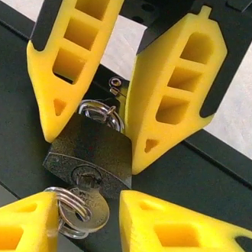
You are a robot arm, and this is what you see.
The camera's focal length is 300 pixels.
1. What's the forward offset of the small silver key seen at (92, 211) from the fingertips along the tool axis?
0.2 inches
